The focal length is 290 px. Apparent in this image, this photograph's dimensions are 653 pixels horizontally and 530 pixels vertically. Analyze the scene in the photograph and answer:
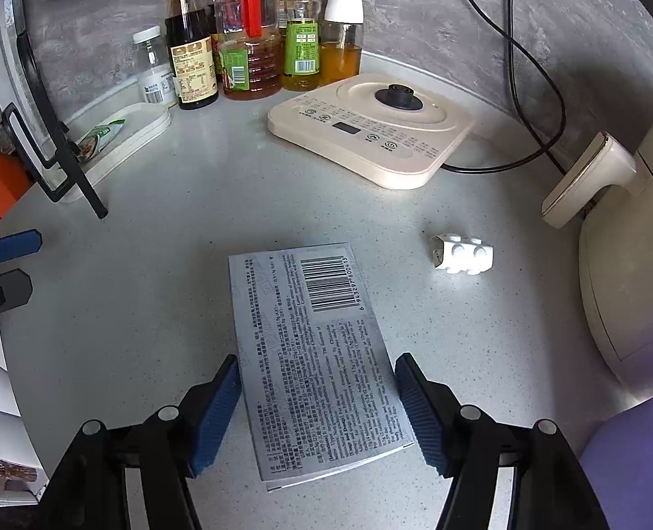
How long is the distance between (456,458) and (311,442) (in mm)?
55

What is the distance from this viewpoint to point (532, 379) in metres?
0.150

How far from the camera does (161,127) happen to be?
0.279m

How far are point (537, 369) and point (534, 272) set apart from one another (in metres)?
0.088

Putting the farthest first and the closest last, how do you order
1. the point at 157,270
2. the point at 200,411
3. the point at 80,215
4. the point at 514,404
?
the point at 80,215 > the point at 157,270 > the point at 514,404 > the point at 200,411

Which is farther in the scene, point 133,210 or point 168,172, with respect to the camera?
point 168,172

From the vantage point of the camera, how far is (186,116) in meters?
0.309

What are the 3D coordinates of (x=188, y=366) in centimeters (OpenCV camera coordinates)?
(-8.0, 5.9, 14.6)

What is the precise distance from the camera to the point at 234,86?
12.17 inches

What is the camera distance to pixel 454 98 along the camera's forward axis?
0.312m

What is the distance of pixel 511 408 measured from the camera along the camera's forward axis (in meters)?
0.139

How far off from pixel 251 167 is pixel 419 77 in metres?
0.281

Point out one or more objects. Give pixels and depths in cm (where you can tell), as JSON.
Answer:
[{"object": "air fryer", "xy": [633, 253]}, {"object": "purple bin", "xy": [633, 475]}, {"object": "cream induction cooker", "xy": [374, 127], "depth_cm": 24.6}, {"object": "flat carton", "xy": [313, 350], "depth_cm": 11.3}]

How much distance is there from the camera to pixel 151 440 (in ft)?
0.187

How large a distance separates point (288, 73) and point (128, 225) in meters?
0.288

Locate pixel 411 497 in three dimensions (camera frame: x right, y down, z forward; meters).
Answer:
(0.048, 0.125, 0.111)

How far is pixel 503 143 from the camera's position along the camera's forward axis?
0.995ft

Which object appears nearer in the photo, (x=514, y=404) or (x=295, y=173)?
(x=514, y=404)
